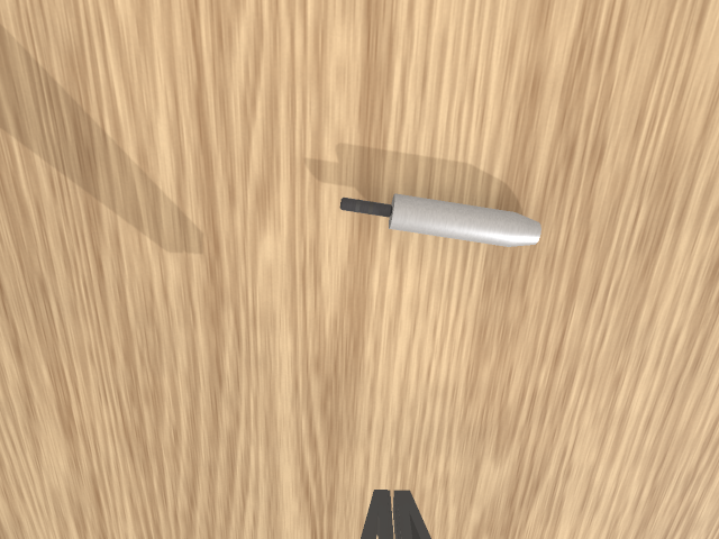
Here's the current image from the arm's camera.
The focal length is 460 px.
Identify the one nearer the gripper fingertips: the plug or pixel (430,70).
=> The plug
Identify the one nearer the gripper fingertips: pixel (94,219) or pixel (509,199).
=> Pixel (509,199)
